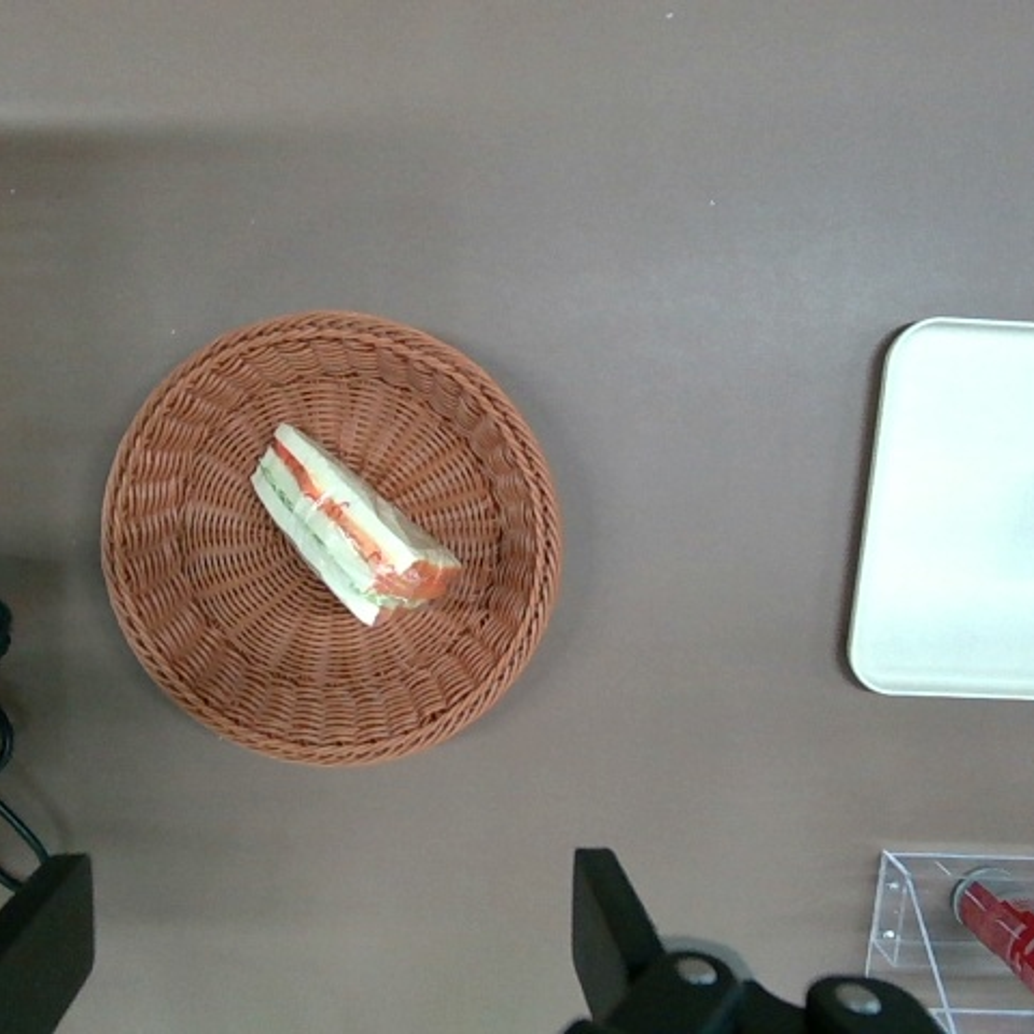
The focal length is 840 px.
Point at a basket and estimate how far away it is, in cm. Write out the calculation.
Position in the image: (190, 625)
Opposite edges: (102, 538), (561, 538)
Size in pixels = 561 - 102 = 459 px
Physical size ~ 28.9 cm
Depth = focal length * physical size / size in pixels = 840 * 28.9 / 459 = 52.9 cm
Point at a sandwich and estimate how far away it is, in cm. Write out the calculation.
Position in the image: (354, 524)
Opposite edges: (313, 568), (376, 492)
Size in pixels = sqrt((376 - 313)**2 + (568 - 492)**2) = 99 px
Physical size ~ 5.9 cm
Depth = focal length * physical size / size in pixels = 840 * 5.9 / 99 = 50.1 cm
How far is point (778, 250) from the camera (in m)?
0.558
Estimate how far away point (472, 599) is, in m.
0.575
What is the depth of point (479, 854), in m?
0.624
